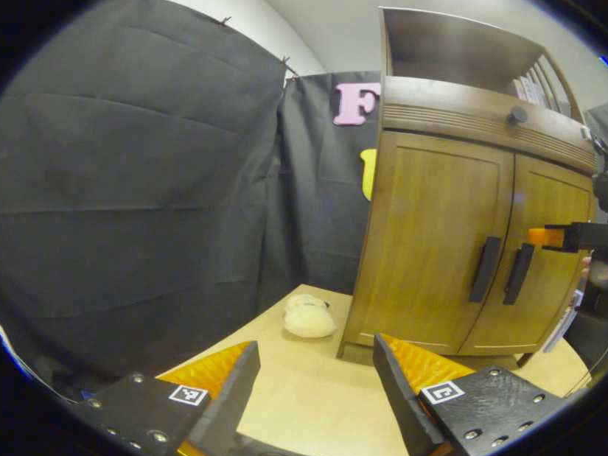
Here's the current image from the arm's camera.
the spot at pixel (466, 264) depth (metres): 0.37
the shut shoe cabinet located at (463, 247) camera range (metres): 0.37
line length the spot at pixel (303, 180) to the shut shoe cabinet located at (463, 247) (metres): 1.27
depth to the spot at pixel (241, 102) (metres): 1.32
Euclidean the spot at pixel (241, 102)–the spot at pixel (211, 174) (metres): 0.62
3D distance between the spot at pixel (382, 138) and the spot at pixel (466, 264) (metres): 0.32
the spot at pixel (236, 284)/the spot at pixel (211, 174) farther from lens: spot at pixel (236, 284)
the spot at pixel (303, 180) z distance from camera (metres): 1.54
